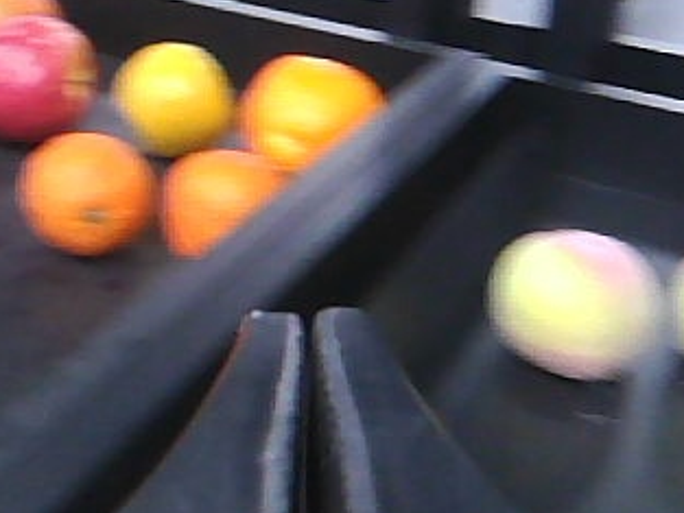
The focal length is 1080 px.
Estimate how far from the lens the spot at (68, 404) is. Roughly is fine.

Looks like 44 centimetres.

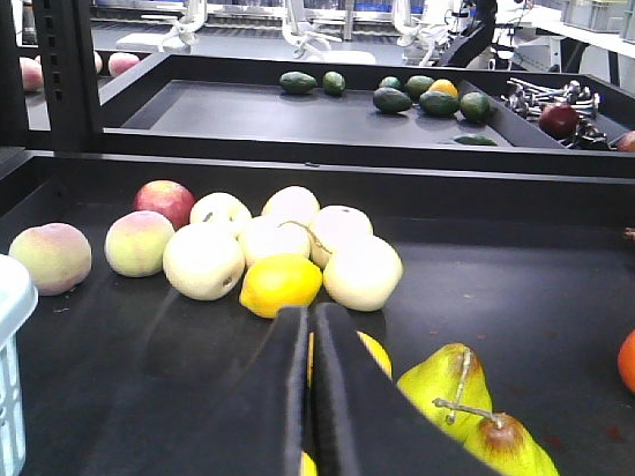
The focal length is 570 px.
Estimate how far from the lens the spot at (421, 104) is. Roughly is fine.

Looks like 137 centimetres.

